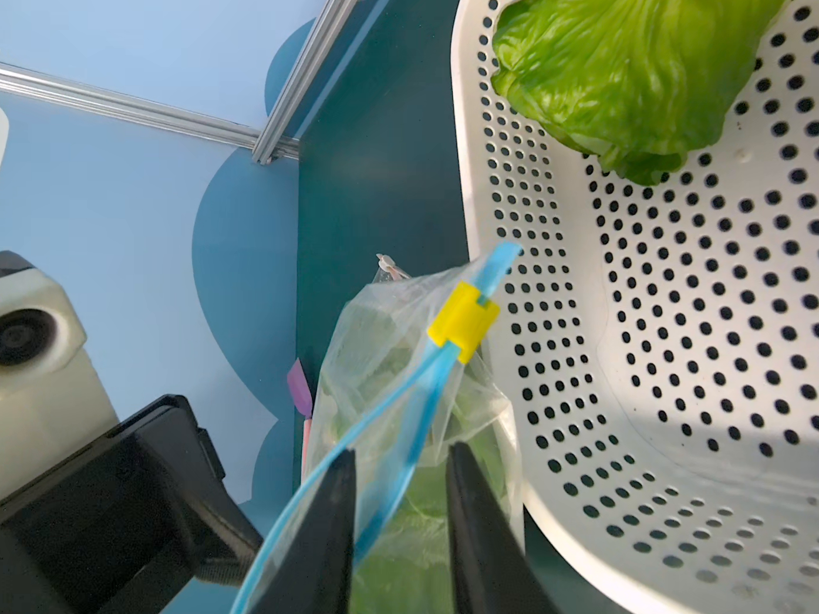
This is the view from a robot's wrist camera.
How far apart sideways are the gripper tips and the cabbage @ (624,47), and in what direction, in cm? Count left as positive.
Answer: -9.5
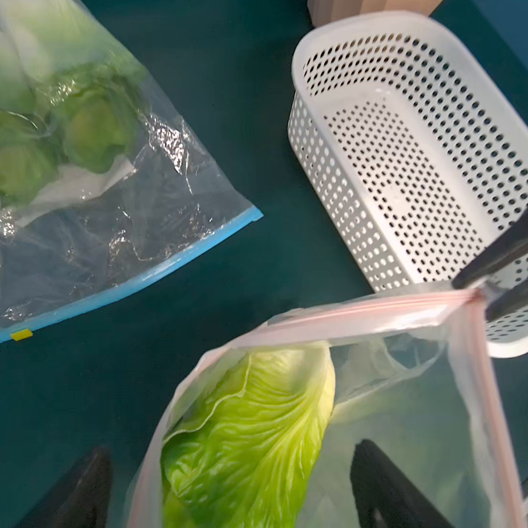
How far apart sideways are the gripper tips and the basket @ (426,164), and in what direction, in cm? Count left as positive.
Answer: -25.6
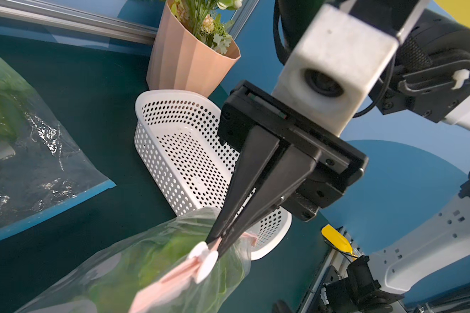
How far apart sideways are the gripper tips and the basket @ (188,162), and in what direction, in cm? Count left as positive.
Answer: +4.8
